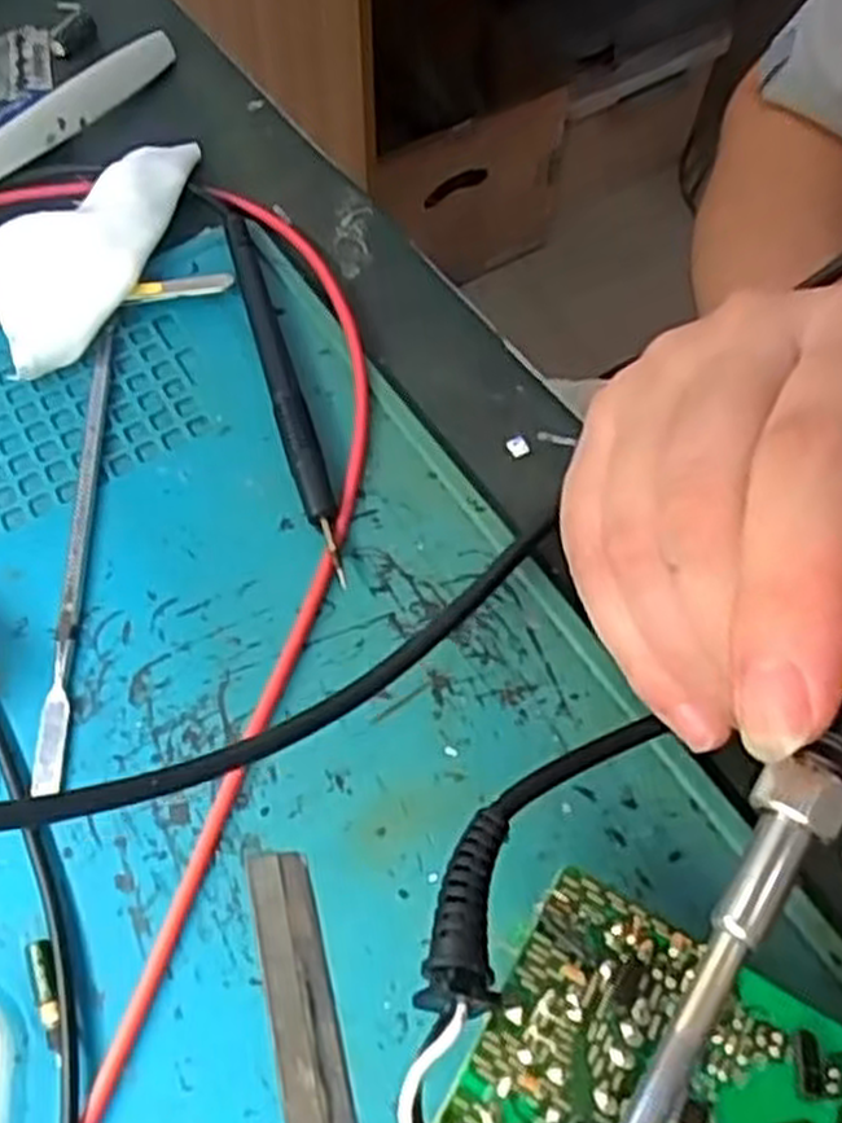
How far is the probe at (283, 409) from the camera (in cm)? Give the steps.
Edges: (216, 196), (345, 583)
Real span ≈ 11.6 cm
Span in the image = √((345 - 216)² + (583 - 196)²) = 408 px
Focal length ≈ 1000 px
Distance = focal length × real span / span in the image = 1000 × 11.6 / 408 = 28.4 cm
